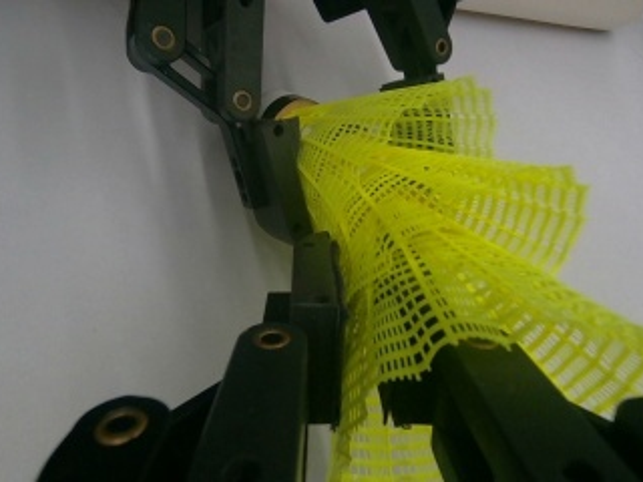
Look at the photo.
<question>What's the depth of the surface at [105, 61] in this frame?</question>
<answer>Around 6.6 inches.</answer>
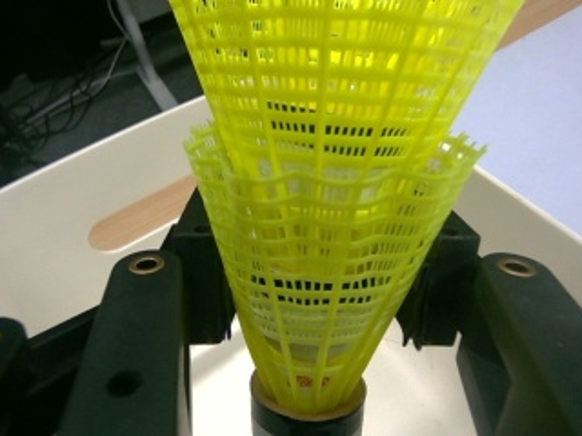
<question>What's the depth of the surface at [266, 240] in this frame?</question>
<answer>Around 2.6 inches.</answer>
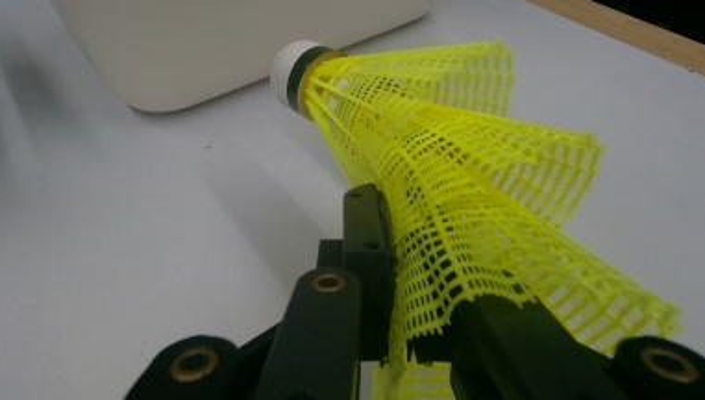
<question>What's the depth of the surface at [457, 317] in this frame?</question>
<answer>Around 2.7 inches.</answer>
